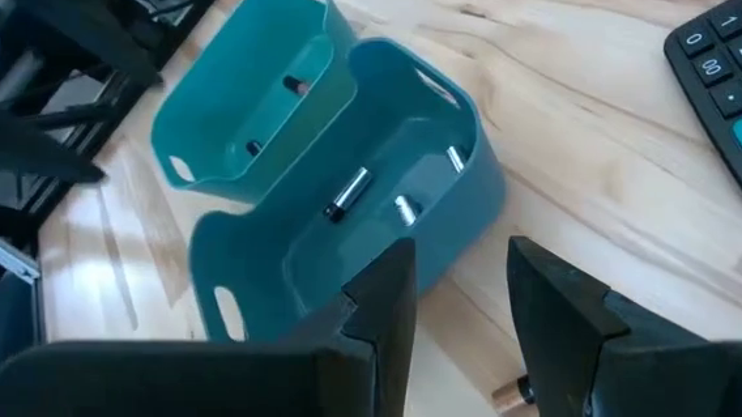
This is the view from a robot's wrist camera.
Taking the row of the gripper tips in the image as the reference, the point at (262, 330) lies below it.
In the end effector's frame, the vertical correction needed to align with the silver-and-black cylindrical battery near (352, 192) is 2.6 inches down.
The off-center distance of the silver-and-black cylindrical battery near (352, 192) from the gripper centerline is 2.5 inches to the left.
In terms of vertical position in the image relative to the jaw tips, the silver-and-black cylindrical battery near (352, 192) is further up.
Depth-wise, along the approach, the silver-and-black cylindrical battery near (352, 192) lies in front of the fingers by 8.3 inches.
